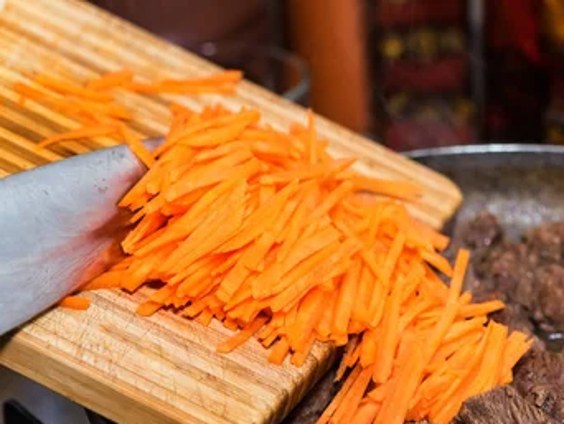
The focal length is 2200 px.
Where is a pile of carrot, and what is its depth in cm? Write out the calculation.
Pixel: (297, 259)
Edge pixels: (35, 81), (485, 388)
Size in the image = √((485 - 35)² + (388 - 81)²) = 545 px
Actual size ≈ 18.8 cm
Distance from the camera = focal length × actual size / size in the image = 2200 × 18.8 / 545 = 75.9 cm
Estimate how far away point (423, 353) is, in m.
0.758
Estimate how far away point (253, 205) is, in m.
0.760
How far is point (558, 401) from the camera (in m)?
0.779
